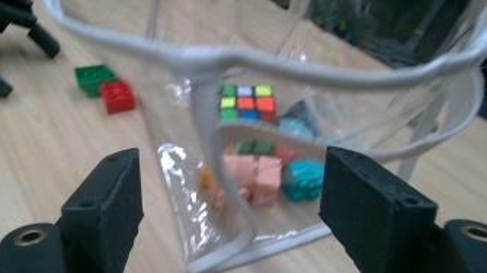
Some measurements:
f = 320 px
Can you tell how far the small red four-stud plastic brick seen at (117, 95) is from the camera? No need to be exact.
It's roughly 34 centimetres from the lens.
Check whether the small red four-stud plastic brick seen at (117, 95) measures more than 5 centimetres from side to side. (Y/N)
N
